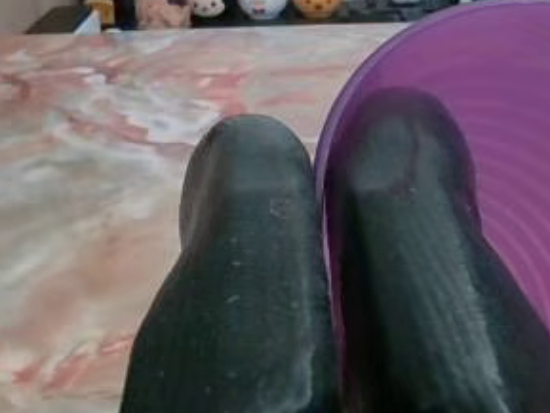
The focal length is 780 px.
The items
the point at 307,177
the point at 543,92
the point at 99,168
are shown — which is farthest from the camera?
the point at 99,168

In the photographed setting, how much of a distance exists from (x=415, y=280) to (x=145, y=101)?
64.3 centimetres

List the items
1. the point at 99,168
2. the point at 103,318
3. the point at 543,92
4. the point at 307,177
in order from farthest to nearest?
the point at 99,168 > the point at 103,318 > the point at 543,92 > the point at 307,177

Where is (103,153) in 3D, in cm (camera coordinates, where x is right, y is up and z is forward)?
(-13.3, 4.3, 59.3)

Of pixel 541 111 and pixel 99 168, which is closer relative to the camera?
pixel 541 111

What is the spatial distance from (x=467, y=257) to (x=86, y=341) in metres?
0.351

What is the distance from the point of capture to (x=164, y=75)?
2.457ft

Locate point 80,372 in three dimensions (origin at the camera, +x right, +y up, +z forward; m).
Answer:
(-0.093, -0.078, 0.375)

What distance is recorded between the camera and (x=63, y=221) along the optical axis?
0.501 meters

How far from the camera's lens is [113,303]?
16.58 inches

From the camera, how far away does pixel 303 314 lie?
6.6 centimetres

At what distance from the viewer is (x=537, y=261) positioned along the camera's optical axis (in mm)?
141

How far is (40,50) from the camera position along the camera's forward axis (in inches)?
33.10

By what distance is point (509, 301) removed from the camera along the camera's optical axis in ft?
0.218

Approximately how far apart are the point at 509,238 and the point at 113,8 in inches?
55.61

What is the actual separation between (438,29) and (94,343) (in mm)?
318

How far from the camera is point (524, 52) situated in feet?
0.394

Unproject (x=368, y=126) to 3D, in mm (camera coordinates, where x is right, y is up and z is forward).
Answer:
(12, 10, 95)

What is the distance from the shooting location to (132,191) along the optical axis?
1.751 ft

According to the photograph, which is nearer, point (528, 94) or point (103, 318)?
point (528, 94)

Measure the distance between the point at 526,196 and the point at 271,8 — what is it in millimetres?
1387

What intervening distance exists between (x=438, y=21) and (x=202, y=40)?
0.759m

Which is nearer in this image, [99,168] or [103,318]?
[103,318]
